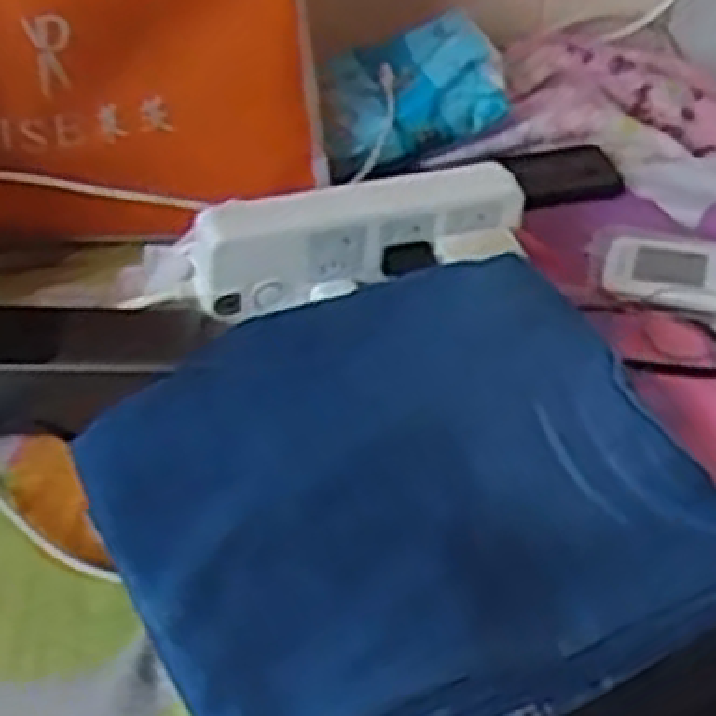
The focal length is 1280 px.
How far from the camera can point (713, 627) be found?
1.761ft

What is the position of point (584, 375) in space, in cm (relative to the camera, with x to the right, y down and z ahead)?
(11.1, 0.9, 62.3)

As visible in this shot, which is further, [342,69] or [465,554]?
[342,69]

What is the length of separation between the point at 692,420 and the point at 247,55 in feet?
1.09

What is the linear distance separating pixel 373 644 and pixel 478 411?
0.475 feet

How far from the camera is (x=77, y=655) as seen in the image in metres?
0.57

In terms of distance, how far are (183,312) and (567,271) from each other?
0.23 m

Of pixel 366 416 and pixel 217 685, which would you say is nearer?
pixel 217 685

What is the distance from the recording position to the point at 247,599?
0.52 meters

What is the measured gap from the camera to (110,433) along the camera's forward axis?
23.26 inches

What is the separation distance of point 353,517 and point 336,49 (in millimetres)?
404

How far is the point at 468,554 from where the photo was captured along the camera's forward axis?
21.89 inches

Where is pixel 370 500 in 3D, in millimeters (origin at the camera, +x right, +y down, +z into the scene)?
(5, 63, 569)

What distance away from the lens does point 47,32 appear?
0.69m

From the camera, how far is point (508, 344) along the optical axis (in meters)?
0.63

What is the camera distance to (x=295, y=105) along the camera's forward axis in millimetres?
816

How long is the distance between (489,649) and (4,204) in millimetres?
394

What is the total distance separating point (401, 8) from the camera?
0.88 m

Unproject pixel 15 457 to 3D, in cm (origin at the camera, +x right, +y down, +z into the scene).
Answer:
(-17.3, 5.0, 66.0)

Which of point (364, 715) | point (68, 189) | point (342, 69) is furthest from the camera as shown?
point (342, 69)

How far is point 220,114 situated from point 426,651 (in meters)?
0.39

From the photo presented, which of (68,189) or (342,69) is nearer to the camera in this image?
(68,189)

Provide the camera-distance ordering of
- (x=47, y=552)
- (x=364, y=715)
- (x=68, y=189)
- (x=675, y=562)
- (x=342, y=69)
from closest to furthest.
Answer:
(x=364, y=715) < (x=675, y=562) < (x=47, y=552) < (x=68, y=189) < (x=342, y=69)
